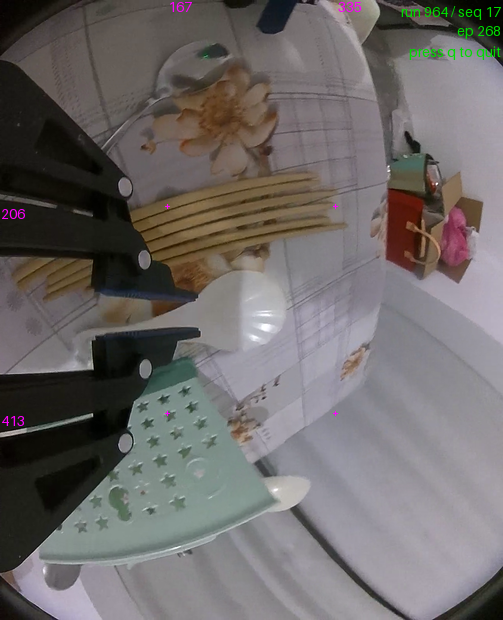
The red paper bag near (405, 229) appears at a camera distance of 32.4 inches.
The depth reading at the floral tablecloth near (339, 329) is 12.5 inches.
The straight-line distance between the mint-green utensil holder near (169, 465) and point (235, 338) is 4.9 inches.
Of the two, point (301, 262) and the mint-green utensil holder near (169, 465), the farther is point (301, 262).
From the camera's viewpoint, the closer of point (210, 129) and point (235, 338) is point (210, 129).
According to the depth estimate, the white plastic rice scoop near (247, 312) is 8.1 inches from the camera.
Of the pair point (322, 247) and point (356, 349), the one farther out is point (356, 349).
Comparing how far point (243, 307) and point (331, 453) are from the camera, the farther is point (331, 453).
